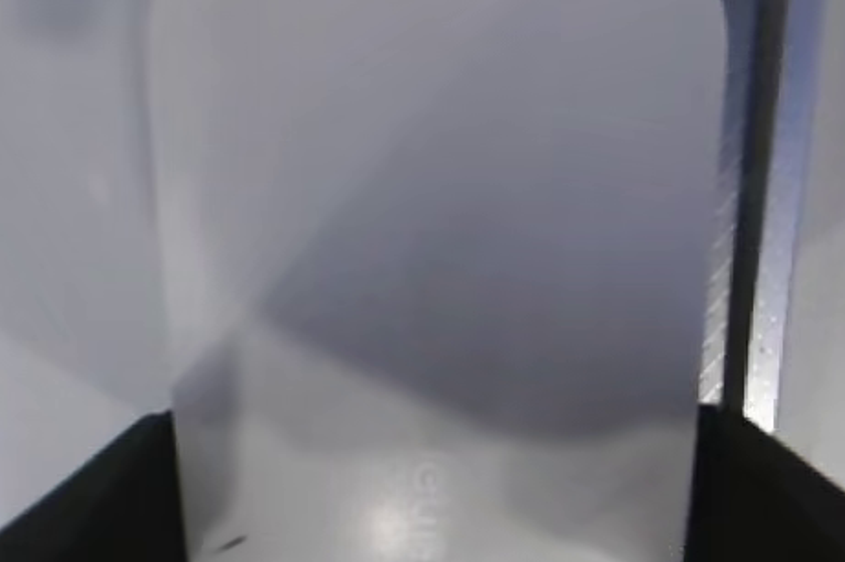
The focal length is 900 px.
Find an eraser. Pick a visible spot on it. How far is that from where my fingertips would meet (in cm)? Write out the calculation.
Where the fingertips would meet: at (431, 466), depth ≈ 12.1 cm
Eraser: at (437, 277), depth ≈ 9.8 cm
Forward = object depth - fingertip depth = 9.8 - 12.1 = -2.3 cm
Right of the fingertips ≈ 0.1 cm
Down from the fingertips ≈ -2.5 cm
Distance = √(forward² + right² + down²) = √((-2.3)² + 0.1² + (-2.5)²) = 3.4 cm
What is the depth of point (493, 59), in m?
0.092
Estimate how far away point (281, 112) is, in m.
0.094
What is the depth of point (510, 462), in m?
0.104
